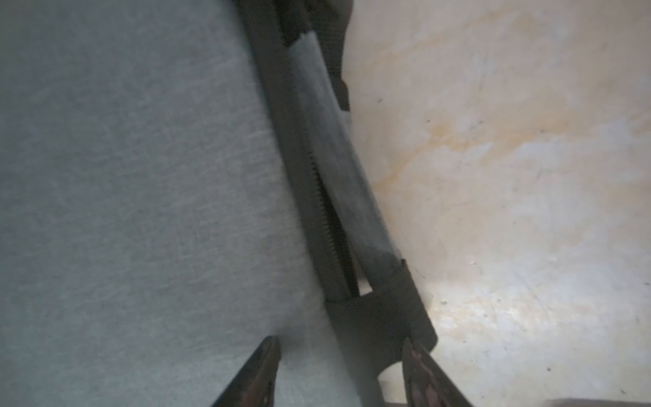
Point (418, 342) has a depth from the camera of 0.086 m.
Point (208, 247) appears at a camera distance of 0.088 m.
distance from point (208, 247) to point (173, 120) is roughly 0.044 m
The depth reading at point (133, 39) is 0.074 m.
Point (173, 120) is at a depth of 0.079 m.
